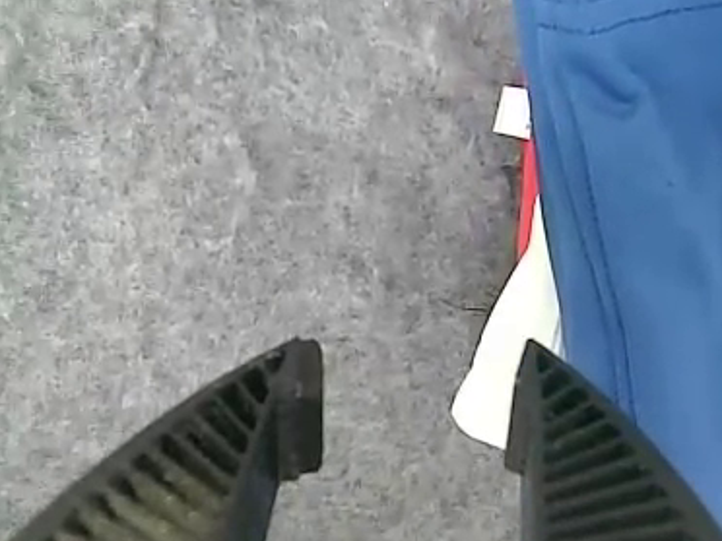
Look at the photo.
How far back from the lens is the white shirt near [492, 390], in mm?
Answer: 230mm
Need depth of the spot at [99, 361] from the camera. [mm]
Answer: 266mm
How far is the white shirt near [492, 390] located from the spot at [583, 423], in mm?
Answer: 115mm
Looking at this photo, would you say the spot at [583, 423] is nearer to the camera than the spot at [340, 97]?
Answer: Yes
